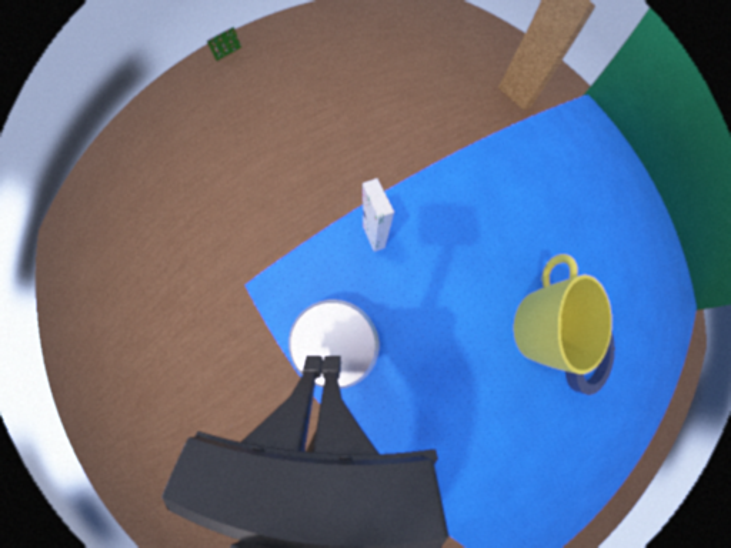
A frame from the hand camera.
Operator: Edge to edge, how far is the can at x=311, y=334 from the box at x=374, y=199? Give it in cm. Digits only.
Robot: 6.2
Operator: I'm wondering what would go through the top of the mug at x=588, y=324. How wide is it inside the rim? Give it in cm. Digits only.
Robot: 9.2
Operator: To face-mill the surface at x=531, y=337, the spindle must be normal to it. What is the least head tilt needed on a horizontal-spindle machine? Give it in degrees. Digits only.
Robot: 4
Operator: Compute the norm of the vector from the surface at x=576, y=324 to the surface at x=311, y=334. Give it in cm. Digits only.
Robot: 31.3
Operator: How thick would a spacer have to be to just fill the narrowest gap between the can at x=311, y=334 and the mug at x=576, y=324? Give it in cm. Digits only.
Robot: 16.0
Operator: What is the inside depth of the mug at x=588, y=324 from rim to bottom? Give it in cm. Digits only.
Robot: 8.2
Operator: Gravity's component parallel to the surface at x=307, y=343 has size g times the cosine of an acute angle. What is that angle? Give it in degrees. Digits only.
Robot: 90
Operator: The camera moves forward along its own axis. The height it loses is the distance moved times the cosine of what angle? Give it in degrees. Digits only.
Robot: 11
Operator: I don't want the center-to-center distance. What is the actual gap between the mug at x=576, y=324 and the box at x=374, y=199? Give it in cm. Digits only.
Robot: 17.2
